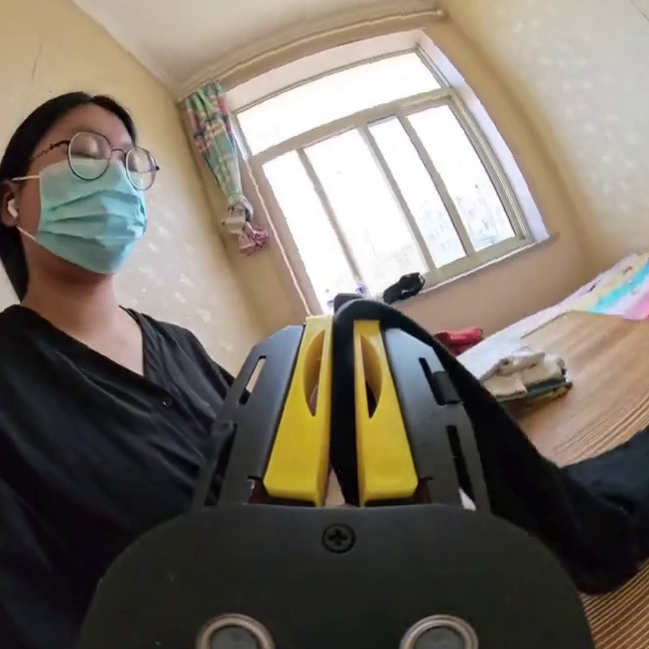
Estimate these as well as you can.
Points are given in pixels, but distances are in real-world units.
d(point <458, 260>, point <297, 321>): 1.22 m
depth reading for point <435, 140>: 1.75 m
range point <435, 140> to point <229, 255>: 1.76 m
point <229, 255> depth: 1.77 m
est. distance point <246, 341> to point <179, 265>: 0.60 m
viewer distance to point <458, 260>: 1.80 m
